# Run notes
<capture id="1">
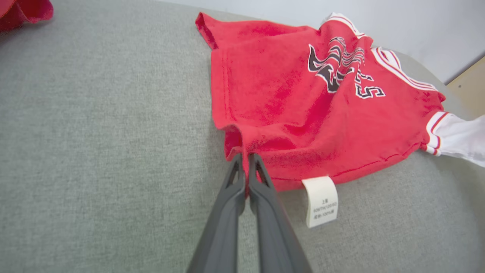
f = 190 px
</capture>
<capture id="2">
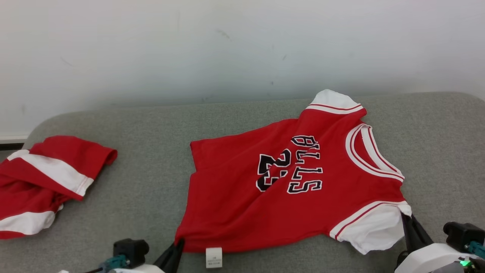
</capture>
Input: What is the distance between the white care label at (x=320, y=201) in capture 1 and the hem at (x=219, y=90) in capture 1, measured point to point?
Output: Somewhere around 0.119 m.
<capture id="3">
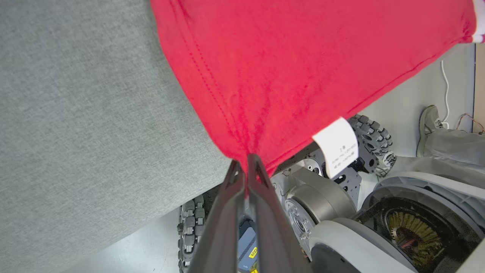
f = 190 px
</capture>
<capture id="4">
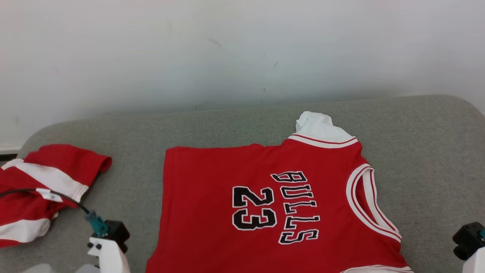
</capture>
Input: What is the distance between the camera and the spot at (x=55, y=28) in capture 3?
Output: Roughly 0.106 m from the viewpoint.
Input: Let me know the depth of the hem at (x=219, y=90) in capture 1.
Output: Around 0.170 m.
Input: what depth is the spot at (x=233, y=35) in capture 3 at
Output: The depth is 0.126 m.
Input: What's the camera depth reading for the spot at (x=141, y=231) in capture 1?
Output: I'd say 0.104 m.
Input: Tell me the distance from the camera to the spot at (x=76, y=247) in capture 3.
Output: 0.139 m, roughly.
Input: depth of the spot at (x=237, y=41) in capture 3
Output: About 0.128 m from the camera.
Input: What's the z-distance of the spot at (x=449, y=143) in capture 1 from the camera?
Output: 0.213 m or so.
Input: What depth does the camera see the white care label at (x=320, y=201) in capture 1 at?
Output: The white care label at (x=320, y=201) in capture 1 sits about 0.111 m away.
